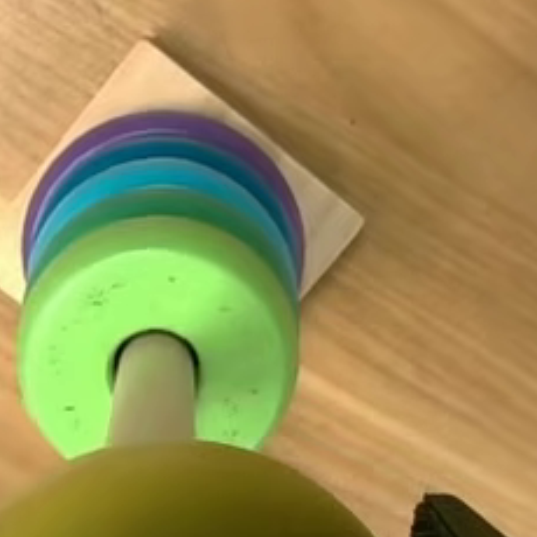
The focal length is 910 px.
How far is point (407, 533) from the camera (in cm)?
30.6
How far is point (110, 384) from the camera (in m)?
0.169
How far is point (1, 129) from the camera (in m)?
0.276
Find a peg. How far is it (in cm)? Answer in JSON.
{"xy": [152, 391], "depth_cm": 14.7}
